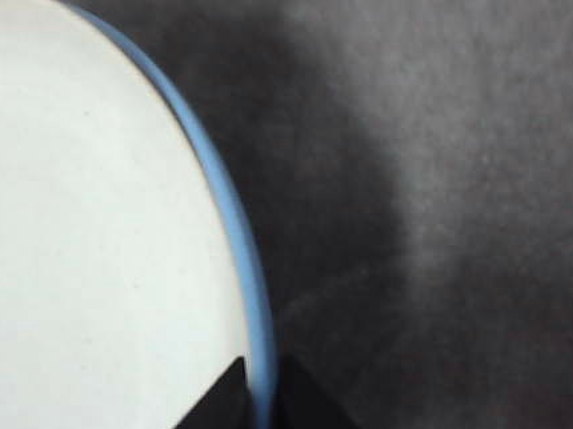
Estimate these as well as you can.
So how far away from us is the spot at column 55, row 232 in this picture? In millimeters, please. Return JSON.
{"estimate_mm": 157}
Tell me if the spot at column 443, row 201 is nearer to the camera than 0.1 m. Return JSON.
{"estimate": false}
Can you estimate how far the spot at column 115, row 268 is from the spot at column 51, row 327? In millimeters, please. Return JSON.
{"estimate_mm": 25}
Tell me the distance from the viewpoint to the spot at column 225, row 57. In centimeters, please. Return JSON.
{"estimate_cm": 17.6}
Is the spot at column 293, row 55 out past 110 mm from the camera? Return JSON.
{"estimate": true}
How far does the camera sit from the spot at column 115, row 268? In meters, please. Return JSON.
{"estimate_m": 0.149}
